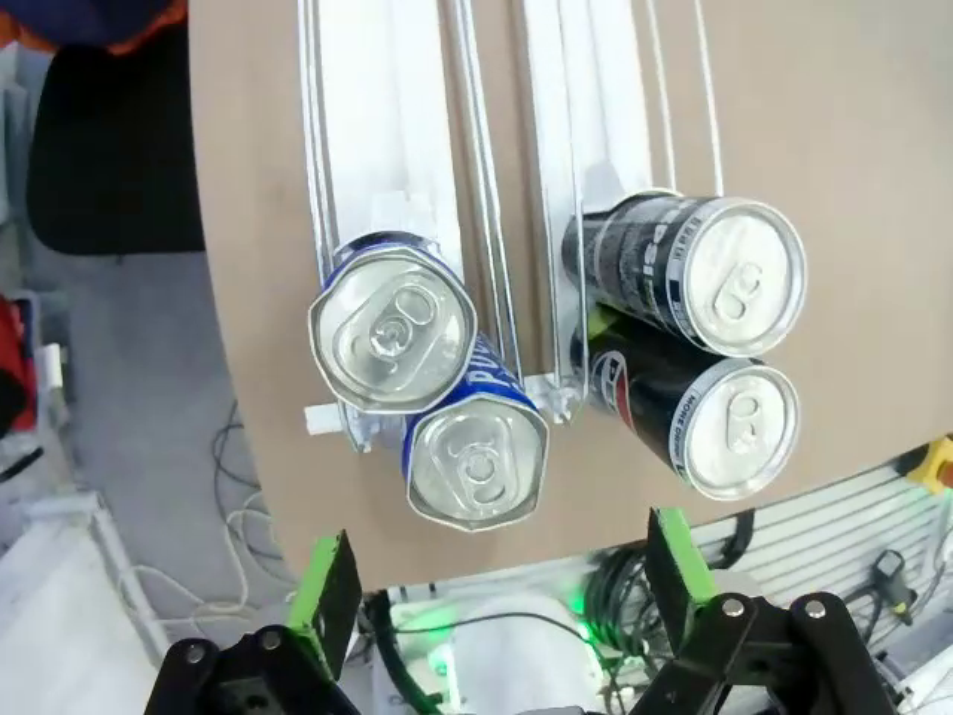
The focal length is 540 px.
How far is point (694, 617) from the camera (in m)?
0.096
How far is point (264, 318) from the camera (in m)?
0.294
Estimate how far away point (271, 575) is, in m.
1.312
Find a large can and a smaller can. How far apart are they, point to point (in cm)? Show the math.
Large can: pixel (392, 321), depth: about 16.1 cm
Smaller can: pixel (719, 417), depth: about 18.2 cm
Difference in the image plane: about 11.7 cm
Depth difference = 18.2 - 16.1 = 2.1 cm
Distance = sqrt(difference in the image plane^2 + depth difference^2) = sqrt(11.7^2 + 2.1^2) = 11.9 cm
